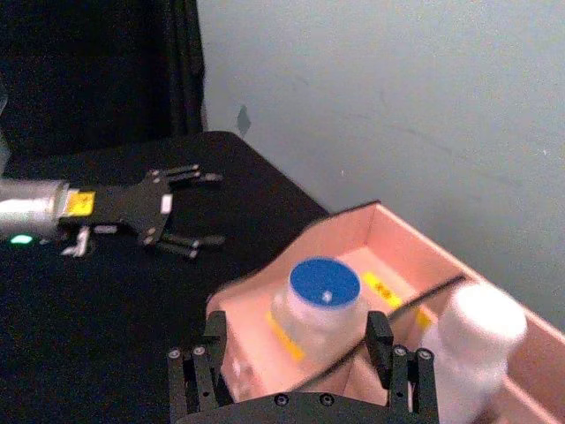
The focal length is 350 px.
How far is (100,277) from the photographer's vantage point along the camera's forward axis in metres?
0.429

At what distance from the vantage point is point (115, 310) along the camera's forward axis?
1.280 ft

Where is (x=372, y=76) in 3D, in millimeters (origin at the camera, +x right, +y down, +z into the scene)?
(115, -168, 429)

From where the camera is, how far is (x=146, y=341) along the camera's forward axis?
360 mm

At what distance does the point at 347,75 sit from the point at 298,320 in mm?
348

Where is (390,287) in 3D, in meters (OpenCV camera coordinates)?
(0.105, 0.072, 0.331)

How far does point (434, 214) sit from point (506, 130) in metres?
0.123

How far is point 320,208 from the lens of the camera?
1.949 feet

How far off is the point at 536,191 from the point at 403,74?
7.21 inches

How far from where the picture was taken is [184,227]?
20.69 inches

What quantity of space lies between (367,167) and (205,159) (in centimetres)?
36.4

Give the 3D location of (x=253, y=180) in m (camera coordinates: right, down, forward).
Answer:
(-0.049, -0.059, 0.654)

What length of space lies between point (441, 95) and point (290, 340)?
28.6 cm

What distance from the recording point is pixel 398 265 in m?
0.342

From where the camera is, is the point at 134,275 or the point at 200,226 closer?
the point at 134,275

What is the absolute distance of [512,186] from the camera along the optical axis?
1.055 ft

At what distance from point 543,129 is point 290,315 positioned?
260 millimetres

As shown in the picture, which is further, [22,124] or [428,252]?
[22,124]

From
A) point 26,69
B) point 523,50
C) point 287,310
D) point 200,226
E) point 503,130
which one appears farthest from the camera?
point 26,69

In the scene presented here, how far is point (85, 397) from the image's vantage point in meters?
0.310

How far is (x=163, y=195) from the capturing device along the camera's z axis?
344mm

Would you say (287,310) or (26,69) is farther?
(26,69)

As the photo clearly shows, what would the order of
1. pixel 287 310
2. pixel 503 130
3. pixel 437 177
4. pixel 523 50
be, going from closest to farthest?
pixel 287 310 → pixel 523 50 → pixel 503 130 → pixel 437 177
